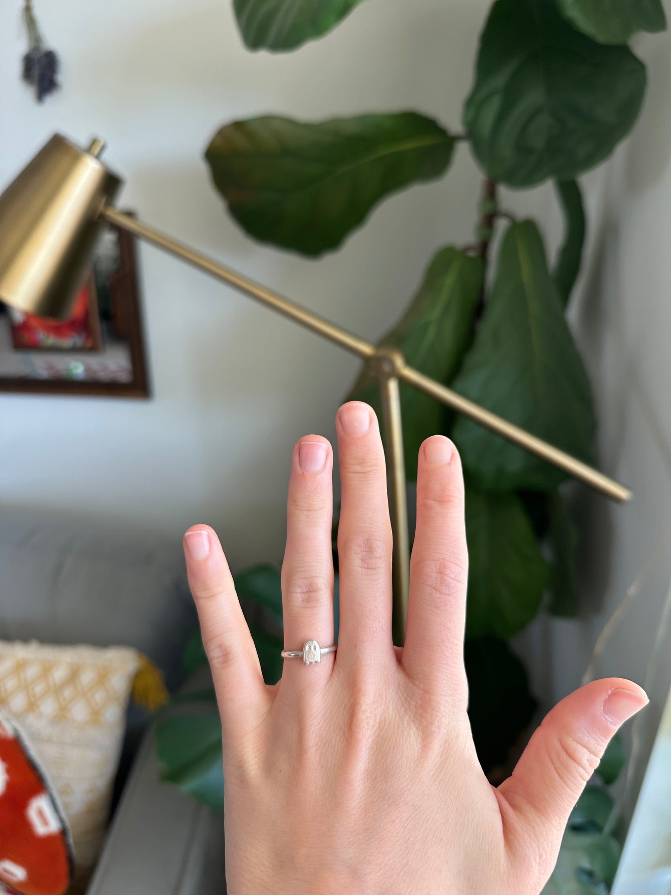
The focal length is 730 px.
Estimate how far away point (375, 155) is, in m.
0.828
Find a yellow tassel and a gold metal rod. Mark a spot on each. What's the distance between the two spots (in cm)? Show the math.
Yellow tassel: at (149, 686), depth ≈ 100.3 cm
Gold metal rod: at (368, 352), depth ≈ 59.1 cm
Offset across the image ≈ 49.4 cm
Depth offset = 100.3 − 59.1 = 41.2 cm
Total distance = √(offset across the image² + depth offset²) = √(49.4² + 41.2²) = 64.3 cm
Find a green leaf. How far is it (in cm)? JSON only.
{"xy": [524, 371], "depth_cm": 74.0}
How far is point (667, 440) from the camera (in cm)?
63.8
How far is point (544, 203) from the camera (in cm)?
106.1
